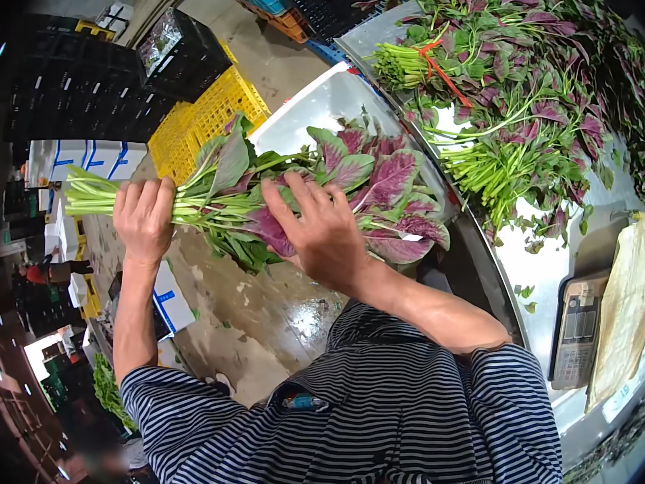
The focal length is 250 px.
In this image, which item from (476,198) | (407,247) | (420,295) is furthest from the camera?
(476,198)

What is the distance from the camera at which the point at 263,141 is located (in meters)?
0.85

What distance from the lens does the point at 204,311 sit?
175.6 centimetres

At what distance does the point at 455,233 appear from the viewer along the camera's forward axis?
1117 mm

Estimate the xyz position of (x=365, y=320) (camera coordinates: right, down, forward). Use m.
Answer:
(0.077, 0.141, 0.431)

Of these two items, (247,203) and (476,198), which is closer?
(247,203)

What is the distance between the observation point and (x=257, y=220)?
0.27m

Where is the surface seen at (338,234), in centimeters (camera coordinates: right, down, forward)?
(1.8, -0.8, 27.8)

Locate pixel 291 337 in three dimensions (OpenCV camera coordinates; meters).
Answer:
(-0.209, 0.645, 1.591)

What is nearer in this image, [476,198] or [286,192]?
[286,192]

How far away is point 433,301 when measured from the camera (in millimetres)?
260

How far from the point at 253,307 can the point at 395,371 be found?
1508 mm

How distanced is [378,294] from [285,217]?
133 millimetres

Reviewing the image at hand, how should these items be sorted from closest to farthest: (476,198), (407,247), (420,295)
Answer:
(420,295) → (407,247) → (476,198)

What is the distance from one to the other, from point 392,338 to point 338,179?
256 millimetres

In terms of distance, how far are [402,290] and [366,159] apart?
19.4 cm

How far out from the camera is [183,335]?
1.90m

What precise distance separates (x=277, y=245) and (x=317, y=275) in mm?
57

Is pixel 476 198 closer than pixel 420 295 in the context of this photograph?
No

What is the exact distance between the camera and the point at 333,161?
1.172 feet

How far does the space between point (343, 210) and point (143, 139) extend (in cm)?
228.9

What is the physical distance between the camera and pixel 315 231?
272 mm

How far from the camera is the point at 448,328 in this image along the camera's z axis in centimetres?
25.5
